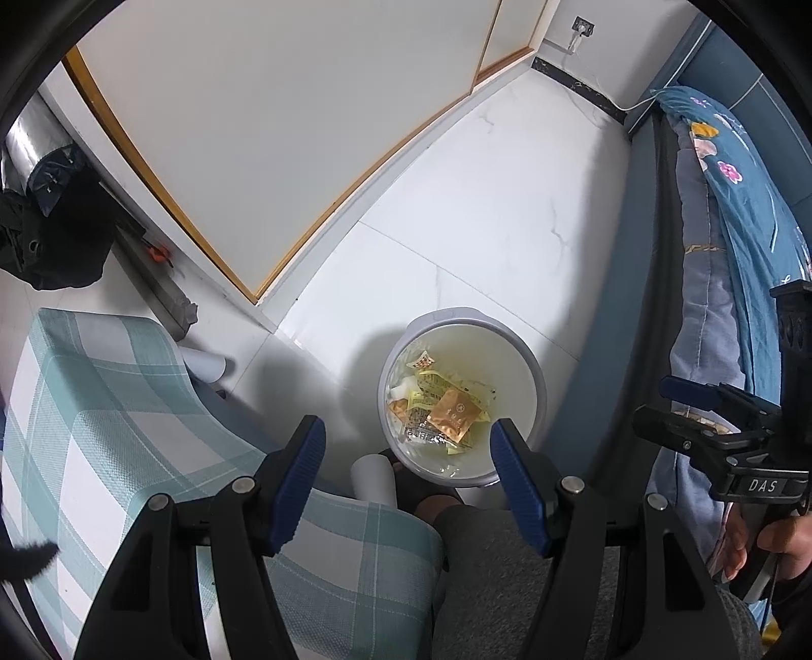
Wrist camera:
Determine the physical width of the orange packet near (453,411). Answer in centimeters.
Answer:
6.4 cm, roughly.
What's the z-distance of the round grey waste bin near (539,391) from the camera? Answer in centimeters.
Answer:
About 35.7 cm from the camera.
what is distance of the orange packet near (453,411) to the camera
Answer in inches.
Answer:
The depth is 18.6 in.
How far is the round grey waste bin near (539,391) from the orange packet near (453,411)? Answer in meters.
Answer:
They're about 0.154 m apart.
